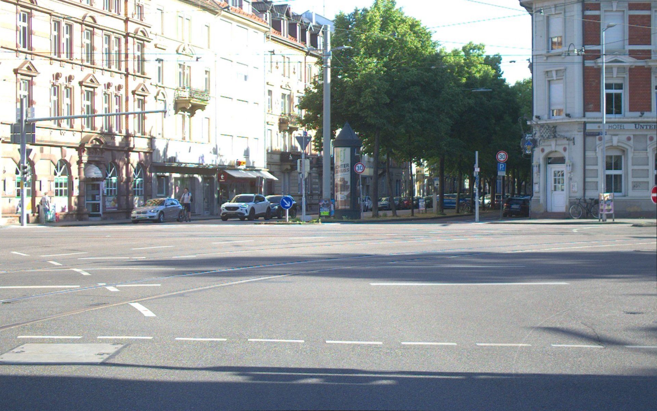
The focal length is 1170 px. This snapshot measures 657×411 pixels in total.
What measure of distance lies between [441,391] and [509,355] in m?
1.82

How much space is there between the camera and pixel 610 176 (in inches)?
2263

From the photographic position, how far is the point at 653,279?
18132mm

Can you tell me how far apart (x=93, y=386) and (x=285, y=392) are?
54.0 inches

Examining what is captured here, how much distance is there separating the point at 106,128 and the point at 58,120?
5.76 meters

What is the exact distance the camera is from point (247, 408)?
784 cm

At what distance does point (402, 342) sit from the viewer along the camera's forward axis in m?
11.0

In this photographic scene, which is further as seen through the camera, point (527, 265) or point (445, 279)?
point (527, 265)

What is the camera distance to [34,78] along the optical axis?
6180 cm

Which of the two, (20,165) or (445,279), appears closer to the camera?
(445,279)

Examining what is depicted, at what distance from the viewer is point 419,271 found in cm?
1930

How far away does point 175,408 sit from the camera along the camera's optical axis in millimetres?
7956

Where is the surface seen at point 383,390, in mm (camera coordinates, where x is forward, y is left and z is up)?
(8533, -416, -1364)

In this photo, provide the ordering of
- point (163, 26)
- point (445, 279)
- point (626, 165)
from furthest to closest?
point (163, 26) → point (626, 165) → point (445, 279)

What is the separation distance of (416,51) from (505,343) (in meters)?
58.2

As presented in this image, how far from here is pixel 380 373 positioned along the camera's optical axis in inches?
364

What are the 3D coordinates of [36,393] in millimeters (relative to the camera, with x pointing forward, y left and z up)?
(8072, 1993, -1309)

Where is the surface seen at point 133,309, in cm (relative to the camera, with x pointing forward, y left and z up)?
(1337, 220, -123)

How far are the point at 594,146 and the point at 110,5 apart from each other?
30.4 m

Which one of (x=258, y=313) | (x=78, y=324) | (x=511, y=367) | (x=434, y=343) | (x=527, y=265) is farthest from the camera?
(x=527, y=265)

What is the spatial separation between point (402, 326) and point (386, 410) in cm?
436

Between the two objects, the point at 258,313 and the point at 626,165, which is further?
the point at 626,165

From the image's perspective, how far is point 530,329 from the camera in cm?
1209
